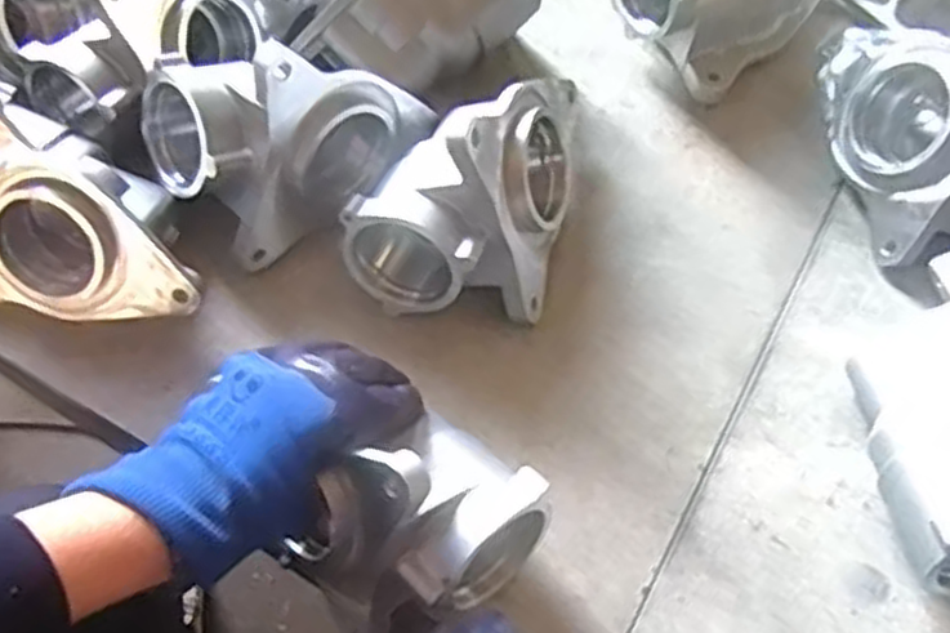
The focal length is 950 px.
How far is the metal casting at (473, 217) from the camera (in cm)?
56.6
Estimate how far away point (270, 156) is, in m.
0.527
